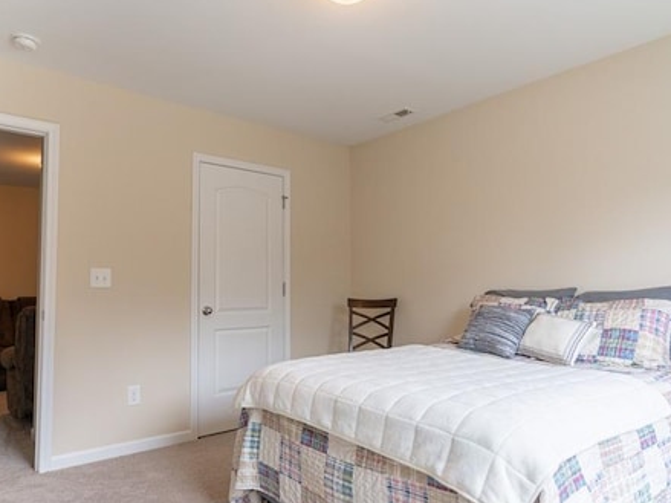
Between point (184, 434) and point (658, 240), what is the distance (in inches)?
126

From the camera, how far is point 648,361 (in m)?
2.26

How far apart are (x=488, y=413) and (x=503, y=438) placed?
0.11 meters

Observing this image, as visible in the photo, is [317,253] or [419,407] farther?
[317,253]

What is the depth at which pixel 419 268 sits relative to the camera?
13.0ft

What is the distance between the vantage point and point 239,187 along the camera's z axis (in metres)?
3.90

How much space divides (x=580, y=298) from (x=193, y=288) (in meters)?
2.54

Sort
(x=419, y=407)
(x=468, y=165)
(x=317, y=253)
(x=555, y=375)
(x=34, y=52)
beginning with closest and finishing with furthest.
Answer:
(x=419, y=407) < (x=555, y=375) < (x=34, y=52) < (x=468, y=165) < (x=317, y=253)

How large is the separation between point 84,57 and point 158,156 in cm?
79

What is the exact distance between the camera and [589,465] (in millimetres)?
1398

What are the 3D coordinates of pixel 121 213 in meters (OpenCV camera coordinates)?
(-1.42, -0.25, 3.27)

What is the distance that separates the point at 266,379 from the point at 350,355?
0.50 metres

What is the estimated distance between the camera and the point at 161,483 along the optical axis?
265 centimetres

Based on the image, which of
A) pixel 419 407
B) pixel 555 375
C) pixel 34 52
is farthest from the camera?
pixel 34 52

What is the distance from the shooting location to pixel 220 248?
378 cm

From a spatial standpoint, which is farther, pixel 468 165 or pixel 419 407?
pixel 468 165

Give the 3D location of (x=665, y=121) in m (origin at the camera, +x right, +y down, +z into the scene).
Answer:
(1.75, -0.69, 2.68)

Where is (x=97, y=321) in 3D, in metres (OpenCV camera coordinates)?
(-1.52, 0.45, 3.13)

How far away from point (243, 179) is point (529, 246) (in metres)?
2.18

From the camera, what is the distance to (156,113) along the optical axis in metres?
3.47

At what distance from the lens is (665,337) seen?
7.58 ft

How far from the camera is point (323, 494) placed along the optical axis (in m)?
1.81

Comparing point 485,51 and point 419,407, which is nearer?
point 419,407
